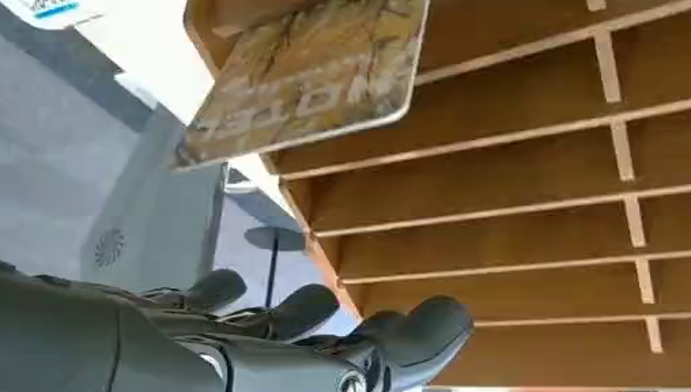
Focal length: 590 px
The actual distance between the spot at 445,61 and the card near 313,71 is close to 4.4 centimeters.
In the depth comparison of the spot at 661,234 and the card near 313,71, the closer one is the card near 313,71.
A straight line from the spot at 338,188 to the spot at 279,51 would be 7.7 centimeters long.
